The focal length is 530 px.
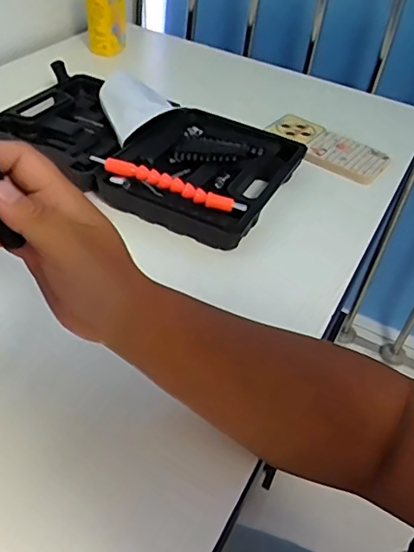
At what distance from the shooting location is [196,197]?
543 millimetres

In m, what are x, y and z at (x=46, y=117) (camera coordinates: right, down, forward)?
(-0.202, -0.200, 0.665)

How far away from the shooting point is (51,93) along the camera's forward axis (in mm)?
701

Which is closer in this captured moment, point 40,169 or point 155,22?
point 40,169

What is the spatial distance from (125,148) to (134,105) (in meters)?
0.063

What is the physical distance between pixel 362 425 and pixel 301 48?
950 millimetres

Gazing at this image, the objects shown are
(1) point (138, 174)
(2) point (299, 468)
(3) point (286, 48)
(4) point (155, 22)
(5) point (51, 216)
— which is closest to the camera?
(5) point (51, 216)

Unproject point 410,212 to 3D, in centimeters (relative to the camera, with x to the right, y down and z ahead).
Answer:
(42.1, -13.1, 110.9)

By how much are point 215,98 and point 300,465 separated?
2.958 ft

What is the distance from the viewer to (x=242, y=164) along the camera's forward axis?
0.620 metres

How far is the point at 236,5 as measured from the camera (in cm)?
106.5

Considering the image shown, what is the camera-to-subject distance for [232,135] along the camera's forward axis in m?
0.667

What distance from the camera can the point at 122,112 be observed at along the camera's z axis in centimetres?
64.4

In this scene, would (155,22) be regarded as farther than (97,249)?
Yes

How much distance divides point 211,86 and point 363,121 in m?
0.312

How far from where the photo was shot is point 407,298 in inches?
50.39

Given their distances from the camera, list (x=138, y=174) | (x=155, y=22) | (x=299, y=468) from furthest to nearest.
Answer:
(x=155, y=22) > (x=138, y=174) > (x=299, y=468)

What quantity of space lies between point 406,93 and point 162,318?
95.8cm

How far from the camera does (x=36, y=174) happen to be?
28.6 centimetres

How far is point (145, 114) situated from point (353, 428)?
1.456 ft

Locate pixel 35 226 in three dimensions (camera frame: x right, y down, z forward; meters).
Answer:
(-0.090, -0.026, 0.275)

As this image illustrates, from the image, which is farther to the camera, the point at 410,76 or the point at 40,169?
the point at 410,76

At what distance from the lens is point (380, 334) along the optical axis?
1390 mm
